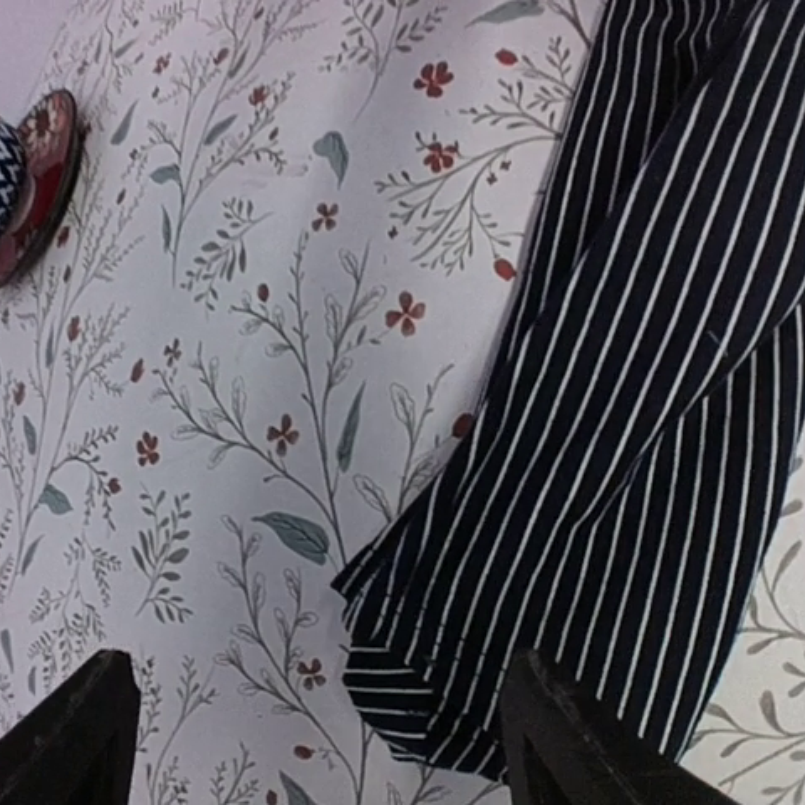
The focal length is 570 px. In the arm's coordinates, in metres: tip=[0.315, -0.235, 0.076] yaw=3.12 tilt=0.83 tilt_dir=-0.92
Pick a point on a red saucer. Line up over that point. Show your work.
Red saucer: pixel (49, 135)
Going straight down, the gripper lands at: (464, 610)
Offset right in the picture ≈ -0.297 m
Offset up in the picture ≈ 0.294 m
Picture right, in the arm's axes = (cos(yaw), sin(yaw)) = (cos(3.12), sin(3.12)) = (-1.000, 0.022)
Picture up, in the arm's axes = (-sin(yaw), cos(yaw)) = (-0.022, -1.000)
Move = offset right × picture right + offset up × picture up = -0.297 × (-1.000, 0.022) + 0.294 × (-0.022, -1.000) = (0.291, -0.301) m
Target = tip + move = (0.315, -0.235) + (0.291, -0.301) = (0.606, -0.536) m
Distance to move = √(0.291² + (-0.301)²) = 0.419 m
Lined up to begin with (within 0.02 m)? 0.419 ≥ 0.02, so no
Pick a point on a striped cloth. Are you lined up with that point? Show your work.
Striped cloth: pixel (594, 529)
Going straight down, the gripper lands at: (464, 610)
Offset right in the picture ≈ 0.036 m
Offset up in the picture ≈ 0.024 m
Picture right, in the arm's axes = (cos(yaw), sin(yaw)) = (cos(3.12), sin(3.12)) = (-1.000, 0.022)
Picture up, in the arm's axes = (-sin(yaw), cos(yaw)) = (-0.022, -1.000)
Move = offset right × picture right + offset up × picture up = 0.036 × (-1.000, 0.022) + 0.024 × (-0.022, -1.000) = (-0.037, -0.023) m
Target = tip + move = (0.315, -0.235) + (-0.037, -0.023) = (0.278, -0.258) m
Distance to move = √((-0.037)² + (-0.023)²) = 0.044 m
Lined up (within 0.02 m)? 0.044 ≥ 0.02, so no
